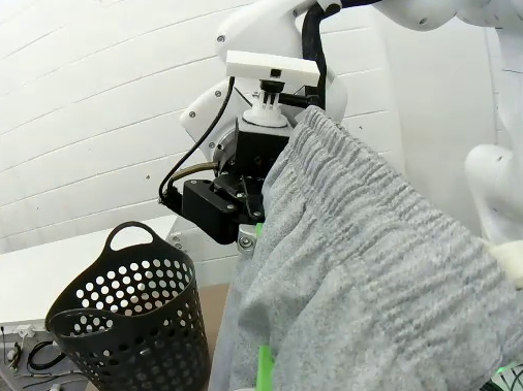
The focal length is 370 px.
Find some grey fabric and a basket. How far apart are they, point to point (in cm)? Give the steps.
Grey fabric: at (387, 315), depth ≈ 8.3 cm
Basket: at (127, 320), depth ≈ 44.4 cm
Difference in the image plane ≈ 16.7 cm
Depth difference = 44.4 - 8.3 = 36.1 cm
Total distance = sqrt(difference in the image plane^2 + depth difference^2) = sqrt(16.7^2 + 36.1^2) = 39.8 cm
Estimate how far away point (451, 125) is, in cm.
148.3
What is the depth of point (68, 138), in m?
1.735
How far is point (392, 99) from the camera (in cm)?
150.2
